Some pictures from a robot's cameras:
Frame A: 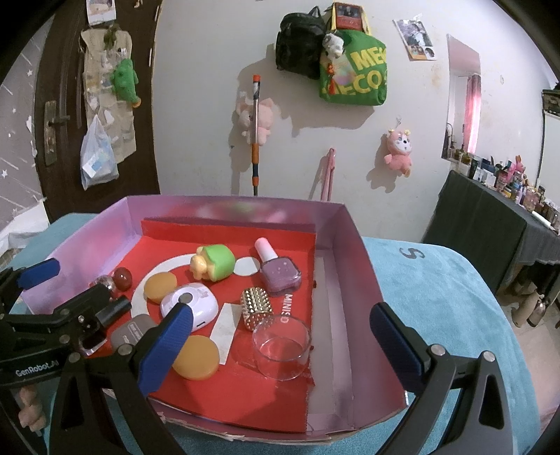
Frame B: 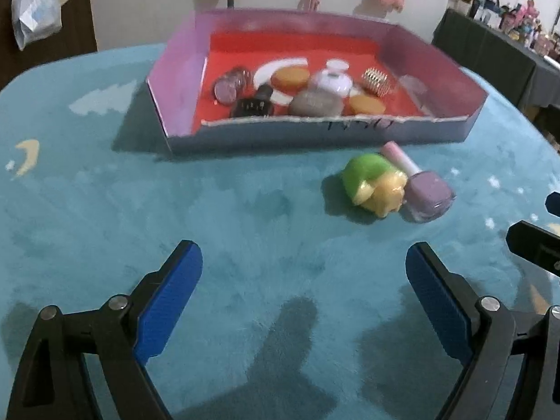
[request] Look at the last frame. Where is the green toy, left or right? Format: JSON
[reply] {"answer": "right"}
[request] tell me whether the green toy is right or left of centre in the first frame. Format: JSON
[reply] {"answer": "left"}
